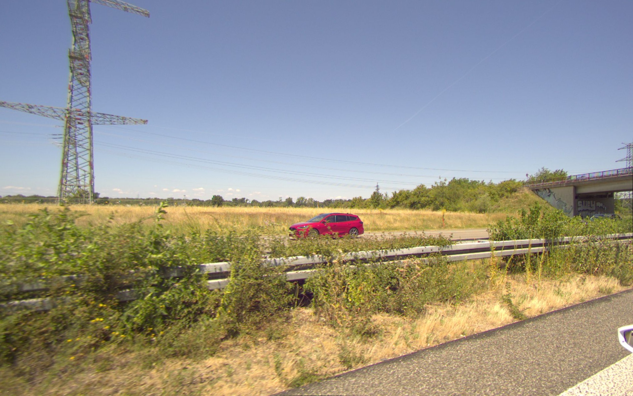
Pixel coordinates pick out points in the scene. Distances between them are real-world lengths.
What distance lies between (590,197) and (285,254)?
71.8m

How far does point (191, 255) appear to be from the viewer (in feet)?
11.7

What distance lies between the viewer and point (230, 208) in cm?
3212

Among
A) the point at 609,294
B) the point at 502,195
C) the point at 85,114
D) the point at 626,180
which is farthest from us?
the point at 85,114

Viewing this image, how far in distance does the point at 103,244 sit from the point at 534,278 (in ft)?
23.9

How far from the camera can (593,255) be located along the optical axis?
7.48 metres

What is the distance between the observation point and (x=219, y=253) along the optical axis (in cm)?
388

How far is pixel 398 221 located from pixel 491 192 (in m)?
41.2

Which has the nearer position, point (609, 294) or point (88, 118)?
point (609, 294)

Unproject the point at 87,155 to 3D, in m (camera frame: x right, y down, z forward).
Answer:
(-56.43, -10.61, 79.24)

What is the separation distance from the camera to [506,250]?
22.8 feet

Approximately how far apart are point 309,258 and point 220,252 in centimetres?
119

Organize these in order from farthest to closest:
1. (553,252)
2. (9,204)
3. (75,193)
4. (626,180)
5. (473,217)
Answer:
1. (626,180)
2. (473,217)
3. (9,204)
4. (553,252)
5. (75,193)

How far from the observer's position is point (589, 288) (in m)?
5.90

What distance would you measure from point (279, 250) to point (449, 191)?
2918 inches

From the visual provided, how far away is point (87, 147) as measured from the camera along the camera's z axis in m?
79.2

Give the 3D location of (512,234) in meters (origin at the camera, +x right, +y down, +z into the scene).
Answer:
(4.43, 0.75, 7.44)

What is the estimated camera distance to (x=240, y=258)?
383 centimetres

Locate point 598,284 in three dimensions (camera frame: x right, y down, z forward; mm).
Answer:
(5154, 1494, 5979)

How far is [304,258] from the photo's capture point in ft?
14.1

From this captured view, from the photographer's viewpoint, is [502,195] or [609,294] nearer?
[609,294]

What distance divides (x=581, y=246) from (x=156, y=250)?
893cm

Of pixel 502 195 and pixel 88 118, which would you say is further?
pixel 88 118
